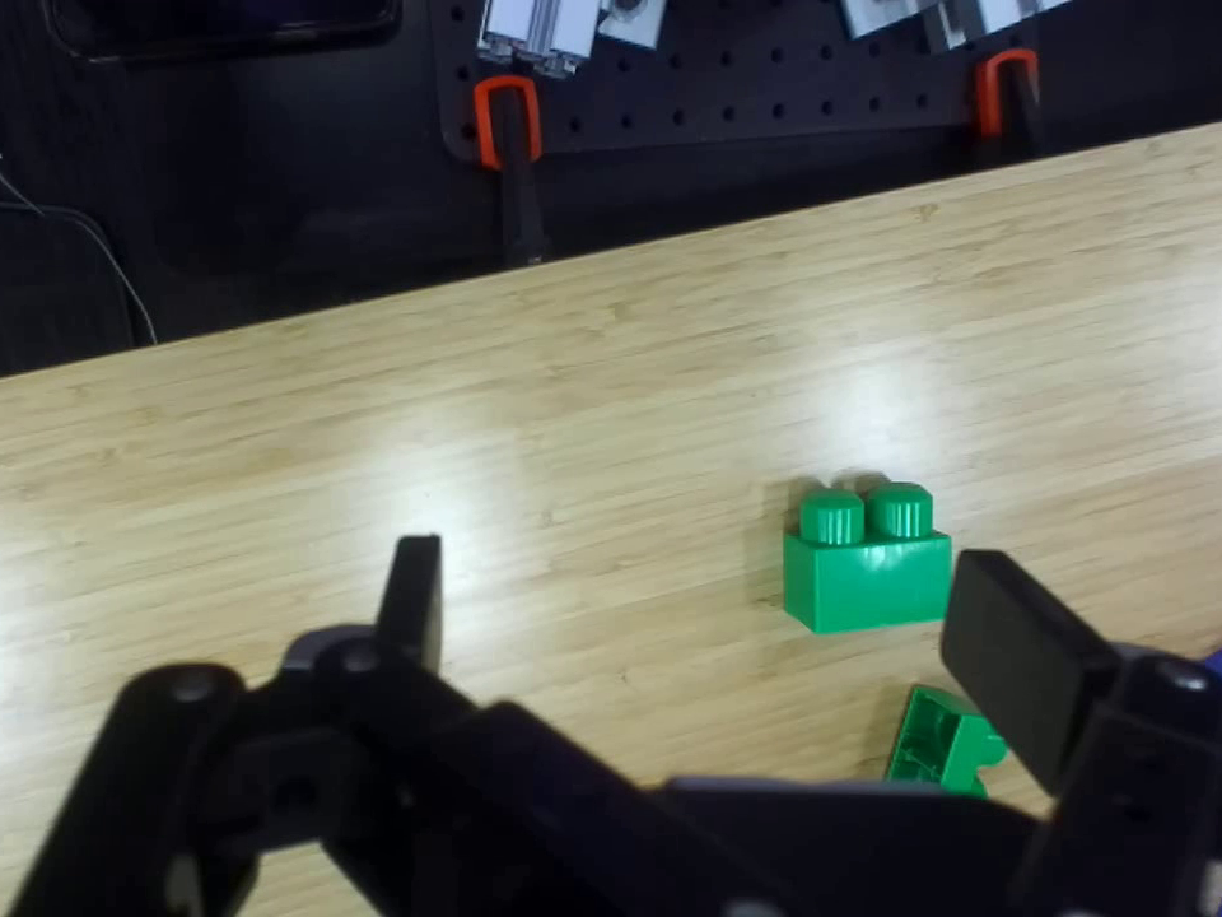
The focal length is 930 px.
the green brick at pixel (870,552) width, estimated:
7.1cm.
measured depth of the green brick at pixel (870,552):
40.3cm.
